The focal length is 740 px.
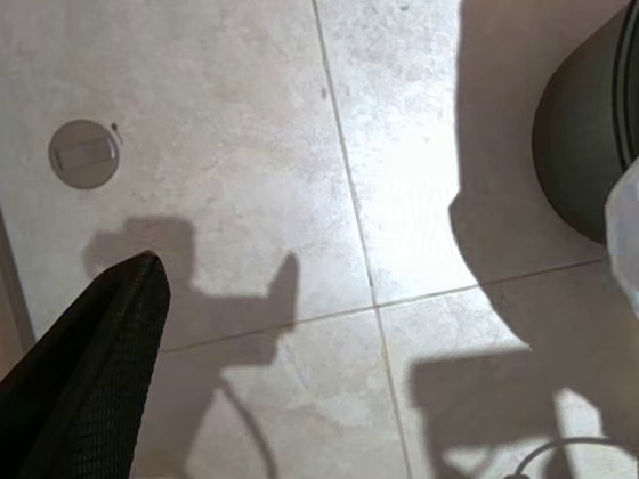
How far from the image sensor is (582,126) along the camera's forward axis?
0.524m

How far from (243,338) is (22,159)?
24.2 cm

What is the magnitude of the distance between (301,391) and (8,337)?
0.251 metres

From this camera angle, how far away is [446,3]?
67.6 centimetres

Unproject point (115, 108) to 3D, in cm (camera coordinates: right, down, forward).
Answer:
(-17.5, -11.0, 67.1)

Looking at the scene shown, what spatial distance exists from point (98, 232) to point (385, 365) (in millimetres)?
280

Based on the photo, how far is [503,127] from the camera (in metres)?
0.681

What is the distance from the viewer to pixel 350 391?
682 millimetres

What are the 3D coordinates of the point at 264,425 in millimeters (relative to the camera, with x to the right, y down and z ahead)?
(-53, 172, 682)

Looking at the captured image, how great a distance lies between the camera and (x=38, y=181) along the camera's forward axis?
67.3 cm

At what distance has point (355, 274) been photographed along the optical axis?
678 mm

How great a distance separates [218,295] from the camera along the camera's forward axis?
0.678 metres

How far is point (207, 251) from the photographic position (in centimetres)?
67.7

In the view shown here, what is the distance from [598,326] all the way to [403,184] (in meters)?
0.227
